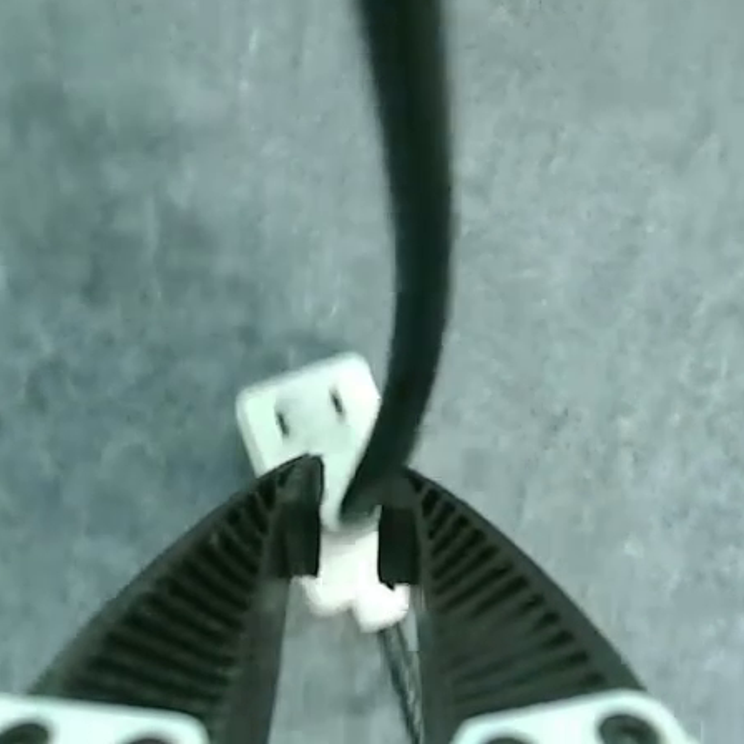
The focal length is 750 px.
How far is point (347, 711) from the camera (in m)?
0.149
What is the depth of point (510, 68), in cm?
17.2
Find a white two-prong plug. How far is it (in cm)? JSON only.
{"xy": [311, 417], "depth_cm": 14.8}
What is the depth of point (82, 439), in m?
0.153
